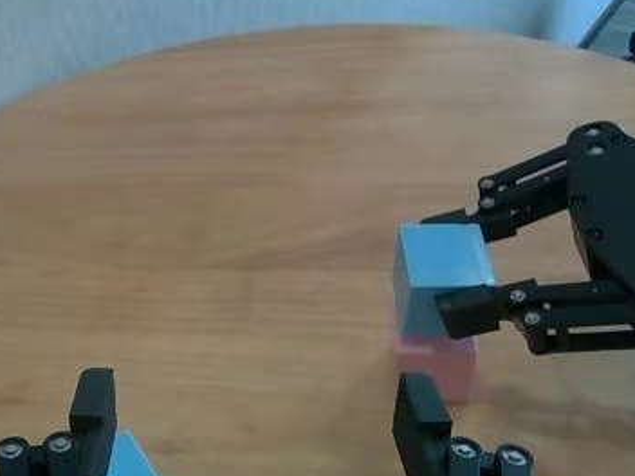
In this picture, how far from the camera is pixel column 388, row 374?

0.309 meters

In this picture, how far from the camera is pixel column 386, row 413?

0.293 meters

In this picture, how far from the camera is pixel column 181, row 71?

0.550 meters

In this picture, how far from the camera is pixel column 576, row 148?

0.275 meters

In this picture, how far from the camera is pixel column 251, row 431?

0.288 meters

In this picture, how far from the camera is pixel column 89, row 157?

0.458 meters

